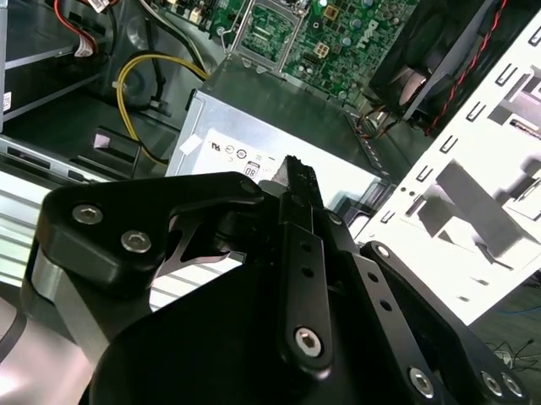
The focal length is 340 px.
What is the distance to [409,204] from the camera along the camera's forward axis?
22.0cm

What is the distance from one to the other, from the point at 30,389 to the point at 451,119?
0.483 m

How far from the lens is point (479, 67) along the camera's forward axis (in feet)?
0.591

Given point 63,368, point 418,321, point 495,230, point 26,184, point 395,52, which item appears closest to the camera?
point 418,321

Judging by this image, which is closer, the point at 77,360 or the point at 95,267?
the point at 95,267

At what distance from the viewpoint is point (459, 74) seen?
0.187 metres

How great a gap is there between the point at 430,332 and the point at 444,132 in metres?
0.140

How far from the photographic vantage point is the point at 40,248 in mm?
74

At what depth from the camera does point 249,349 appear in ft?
0.217

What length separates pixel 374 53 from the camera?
31.4 centimetres

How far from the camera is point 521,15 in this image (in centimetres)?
16.8

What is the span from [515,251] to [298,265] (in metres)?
0.271

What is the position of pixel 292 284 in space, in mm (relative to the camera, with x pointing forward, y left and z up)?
(74, -5, -19)

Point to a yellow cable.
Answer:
[121,94]

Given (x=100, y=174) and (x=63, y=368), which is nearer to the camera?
(x=100, y=174)

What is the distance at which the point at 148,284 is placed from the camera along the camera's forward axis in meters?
0.074

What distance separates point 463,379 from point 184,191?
0.084 metres

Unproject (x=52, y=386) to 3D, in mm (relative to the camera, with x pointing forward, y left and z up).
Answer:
(377, 248, -213)

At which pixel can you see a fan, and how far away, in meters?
(423, 60), 0.215 meters
